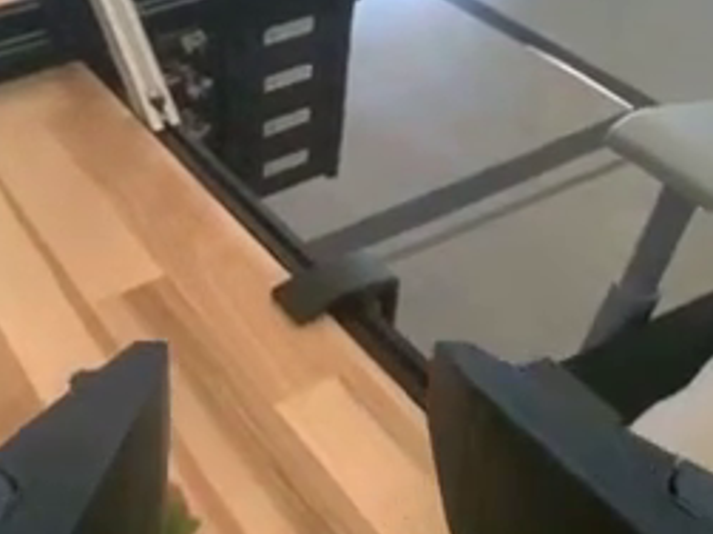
The spot at pixel (x=396, y=424) is at a depth of forty-one centimetres.
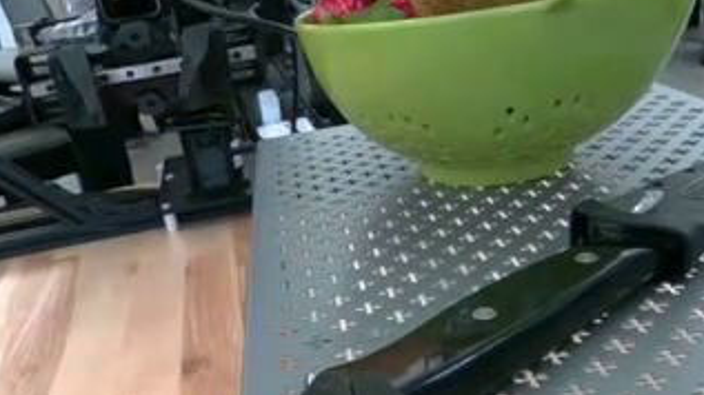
The spot at pixel (x=14, y=294) is at a depth of sixty-one centimetres.
